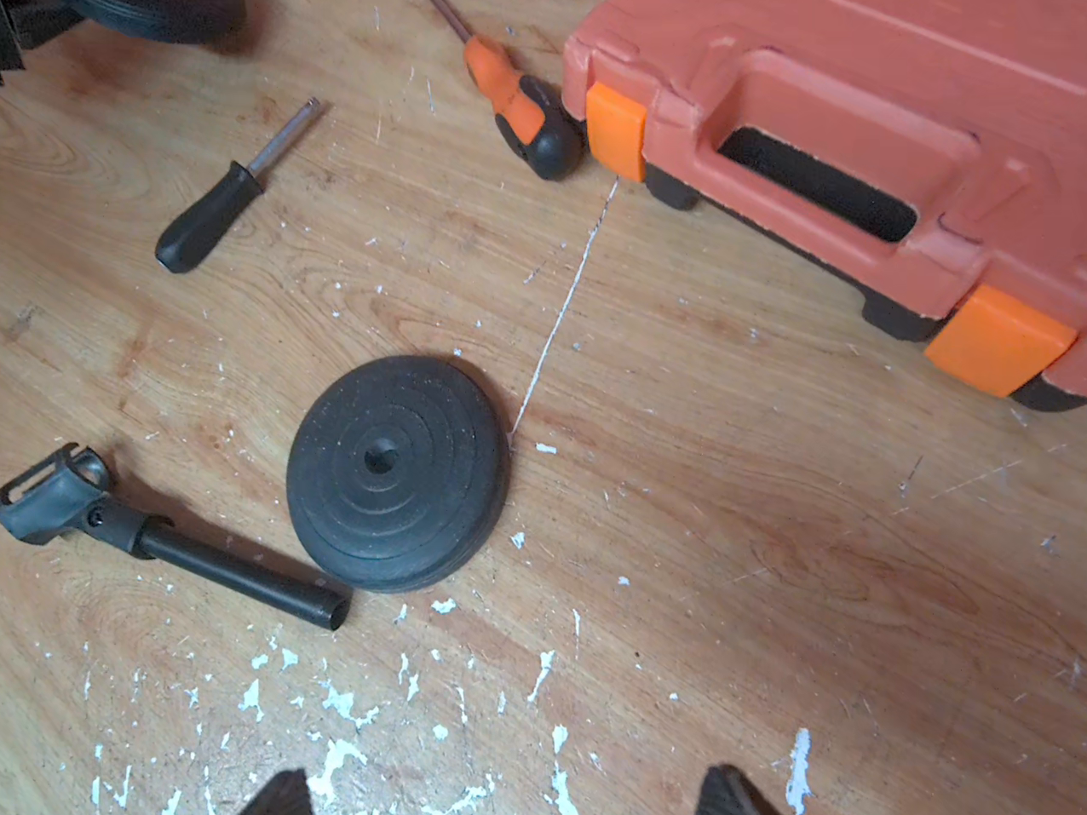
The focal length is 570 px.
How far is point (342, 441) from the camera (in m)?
0.28
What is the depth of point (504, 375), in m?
0.30
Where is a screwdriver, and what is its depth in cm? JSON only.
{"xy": [187, 240], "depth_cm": 35.5}
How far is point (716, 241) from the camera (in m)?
0.29
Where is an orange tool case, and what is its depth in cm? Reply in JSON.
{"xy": [1033, 152], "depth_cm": 21.2}
